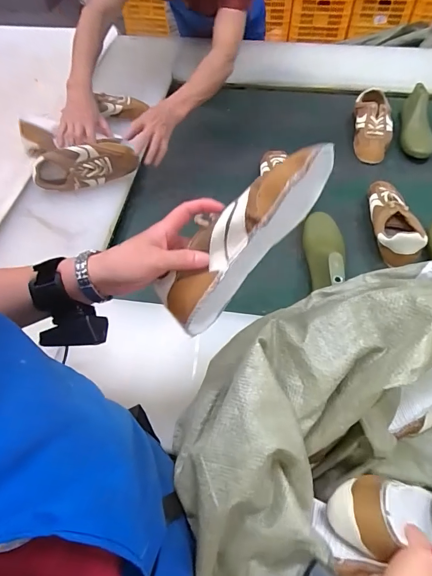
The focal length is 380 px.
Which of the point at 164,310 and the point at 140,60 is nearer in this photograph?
the point at 164,310

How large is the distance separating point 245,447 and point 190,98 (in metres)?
0.809

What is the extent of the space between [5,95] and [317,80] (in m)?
1.262

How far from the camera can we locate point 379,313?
1.422 ft

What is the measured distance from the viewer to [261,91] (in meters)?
1.167

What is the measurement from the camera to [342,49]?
1.205m

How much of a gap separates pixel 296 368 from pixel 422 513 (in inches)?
9.74

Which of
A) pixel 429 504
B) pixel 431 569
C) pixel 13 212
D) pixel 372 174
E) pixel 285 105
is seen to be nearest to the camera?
pixel 431 569

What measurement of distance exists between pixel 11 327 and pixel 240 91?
1088mm

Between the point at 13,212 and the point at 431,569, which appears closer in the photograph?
the point at 431,569

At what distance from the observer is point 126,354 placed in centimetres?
64.2

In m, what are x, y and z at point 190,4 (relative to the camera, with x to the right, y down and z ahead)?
(-0.069, -0.781, 1.038)

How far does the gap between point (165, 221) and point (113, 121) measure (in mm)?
761

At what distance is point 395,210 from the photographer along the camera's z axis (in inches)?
30.83

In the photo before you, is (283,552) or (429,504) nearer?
(283,552)

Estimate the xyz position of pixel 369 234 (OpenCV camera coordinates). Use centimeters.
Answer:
(34.2, -12.0, 84.0)

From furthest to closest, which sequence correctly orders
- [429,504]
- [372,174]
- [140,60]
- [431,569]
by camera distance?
[140,60] → [372,174] → [429,504] → [431,569]

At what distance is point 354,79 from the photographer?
1144 millimetres

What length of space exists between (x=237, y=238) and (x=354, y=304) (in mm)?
170

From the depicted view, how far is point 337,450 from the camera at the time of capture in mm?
464

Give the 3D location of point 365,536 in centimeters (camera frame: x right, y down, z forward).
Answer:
(15.0, 25.0, 37.8)

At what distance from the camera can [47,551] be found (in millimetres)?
188

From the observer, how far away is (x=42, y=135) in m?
0.876
